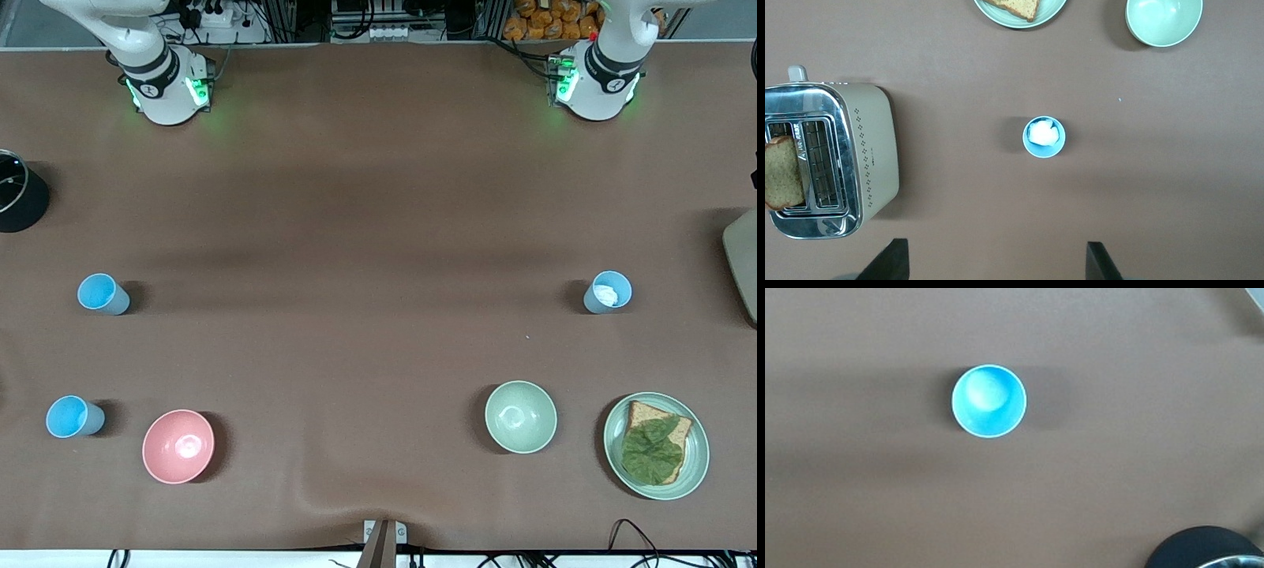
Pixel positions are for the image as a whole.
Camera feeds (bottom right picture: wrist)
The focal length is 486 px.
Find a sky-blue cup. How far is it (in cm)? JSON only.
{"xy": [988, 399], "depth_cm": 57.2}
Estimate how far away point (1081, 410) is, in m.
0.585
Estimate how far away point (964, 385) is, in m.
0.563
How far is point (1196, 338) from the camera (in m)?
0.559
